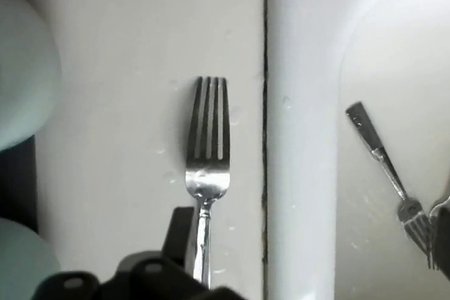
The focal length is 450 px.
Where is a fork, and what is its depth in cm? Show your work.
Pixel: (208, 132)
Endpoints: (185, 182), (229, 182)
Span in pixels = 229 - 185 = 44 px
Physical span ≈ 2.7 cm
Distance from the camera = focal length * physical span / span in pixels = 450 * 2.7 / 44 = 27.6 cm
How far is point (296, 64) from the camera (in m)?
0.258
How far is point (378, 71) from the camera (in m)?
0.453
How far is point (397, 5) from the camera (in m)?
0.437
